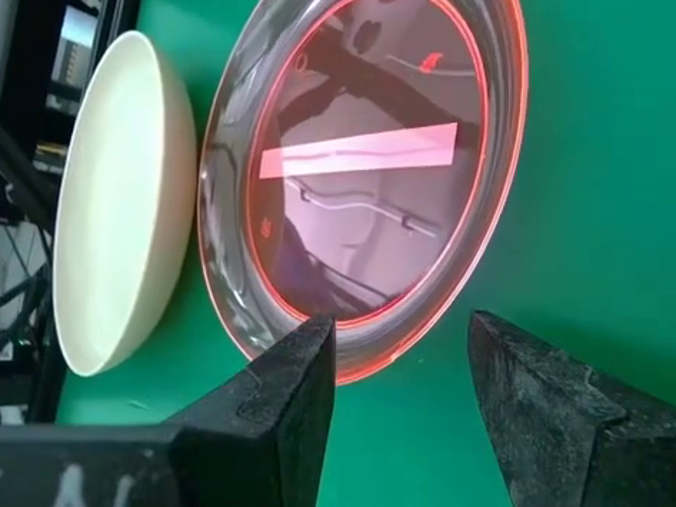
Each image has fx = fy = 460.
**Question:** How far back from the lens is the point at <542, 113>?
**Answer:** 110 mm

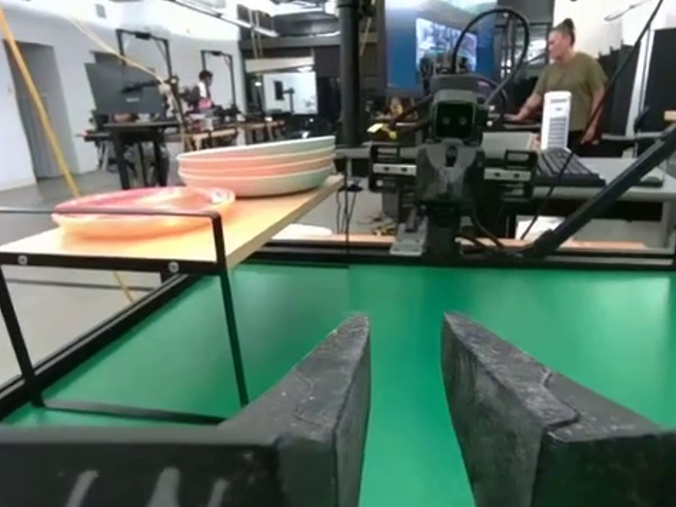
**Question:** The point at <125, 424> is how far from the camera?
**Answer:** 406 mm

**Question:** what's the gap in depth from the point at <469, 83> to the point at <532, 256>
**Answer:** 191 mm

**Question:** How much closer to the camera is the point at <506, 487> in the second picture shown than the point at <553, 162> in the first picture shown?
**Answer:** 38 mm

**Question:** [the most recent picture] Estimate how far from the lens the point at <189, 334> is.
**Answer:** 554 mm

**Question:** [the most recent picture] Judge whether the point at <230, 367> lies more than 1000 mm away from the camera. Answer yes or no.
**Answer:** no

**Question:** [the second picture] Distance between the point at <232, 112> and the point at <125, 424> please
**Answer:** 4435 mm

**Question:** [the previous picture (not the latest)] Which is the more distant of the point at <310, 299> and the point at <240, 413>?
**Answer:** the point at <310, 299>

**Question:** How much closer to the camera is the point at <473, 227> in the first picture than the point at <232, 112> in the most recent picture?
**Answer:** 4376 mm

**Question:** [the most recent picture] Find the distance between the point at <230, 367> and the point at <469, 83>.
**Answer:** 417 mm

